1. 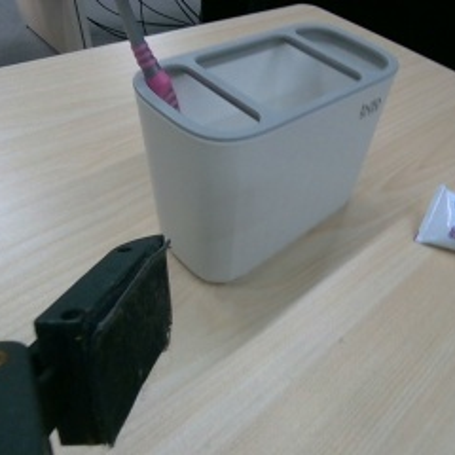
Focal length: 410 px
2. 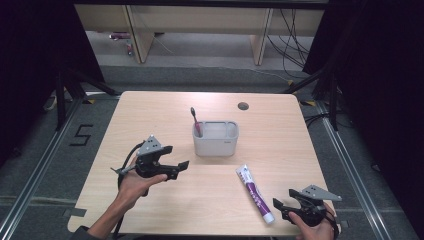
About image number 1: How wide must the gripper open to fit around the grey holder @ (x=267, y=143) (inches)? 5.5 in
